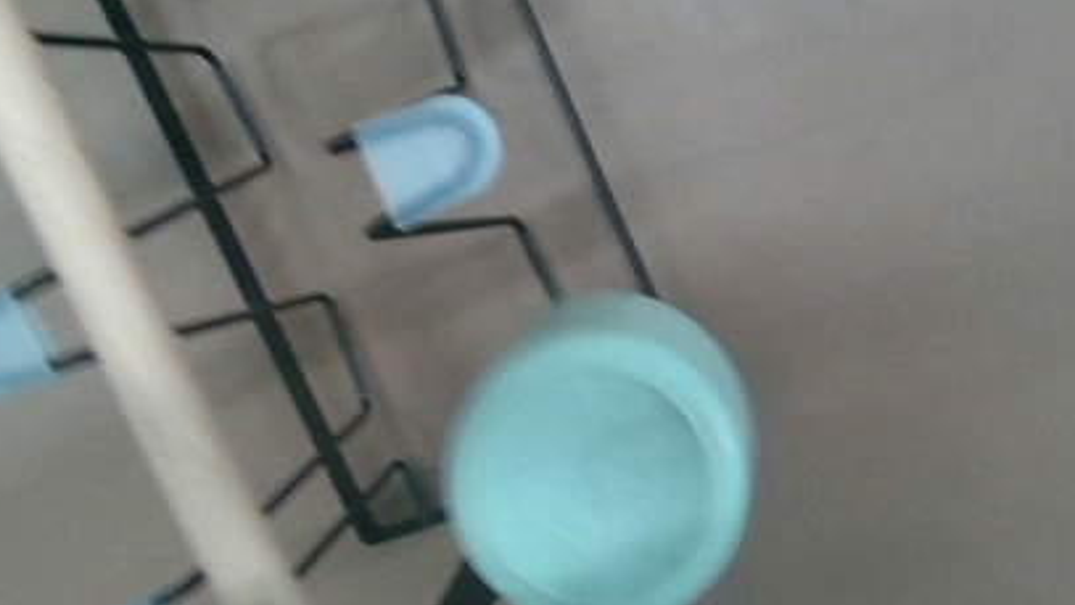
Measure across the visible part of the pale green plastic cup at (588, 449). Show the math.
True size ≈ 6.1 cm
Edge pixels: (502, 354), (712, 585)
Size in the image = √((712 − 502)² + (585 − 354)²) = 312 px
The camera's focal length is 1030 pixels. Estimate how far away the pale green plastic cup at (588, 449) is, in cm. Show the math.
Distance from the camera = focal length × true size ÷ size in the image = 1030 × 6.1 ÷ 312 = 20.1 cm
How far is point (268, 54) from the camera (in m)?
0.34
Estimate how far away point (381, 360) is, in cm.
35.9
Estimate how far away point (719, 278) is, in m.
0.34
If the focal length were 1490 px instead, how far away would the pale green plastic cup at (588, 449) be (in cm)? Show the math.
Distance from the camera = focal length × true size ÷ size in the image = 1490 × 6.1 ÷ 312 = 29.1 cm
